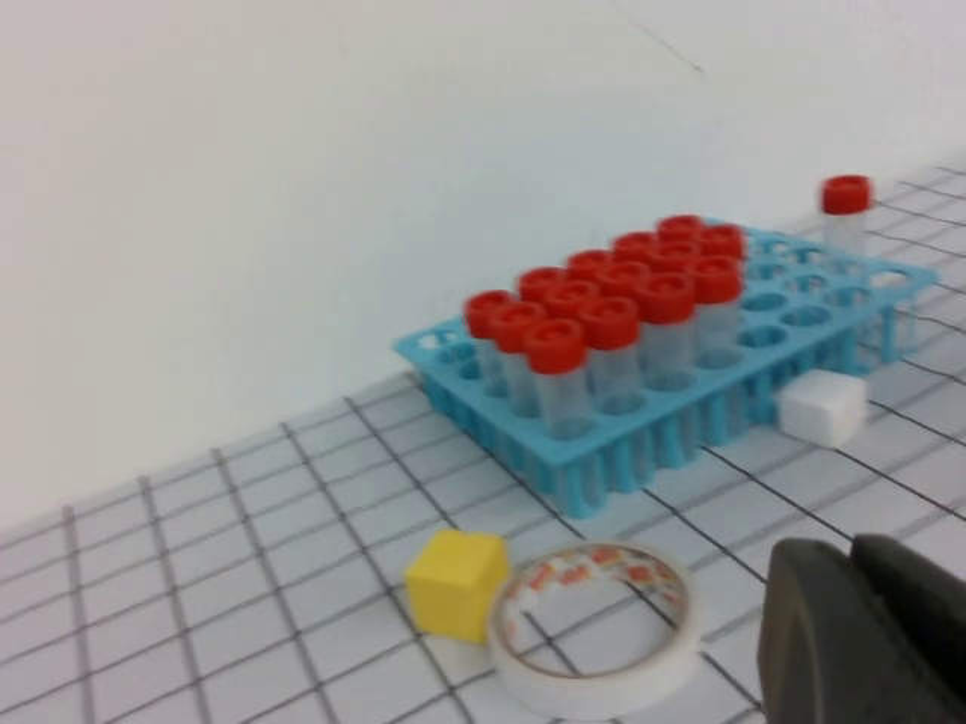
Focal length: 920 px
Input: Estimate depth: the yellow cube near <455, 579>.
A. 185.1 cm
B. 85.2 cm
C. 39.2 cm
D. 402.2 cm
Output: C. 39.2 cm
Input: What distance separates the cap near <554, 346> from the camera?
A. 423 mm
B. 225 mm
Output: A. 423 mm
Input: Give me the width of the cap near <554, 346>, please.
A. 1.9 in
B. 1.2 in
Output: B. 1.2 in
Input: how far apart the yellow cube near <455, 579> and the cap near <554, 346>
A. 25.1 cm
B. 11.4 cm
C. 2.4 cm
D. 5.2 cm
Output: B. 11.4 cm
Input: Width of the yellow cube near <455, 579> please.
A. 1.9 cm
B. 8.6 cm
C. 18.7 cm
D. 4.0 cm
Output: D. 4.0 cm
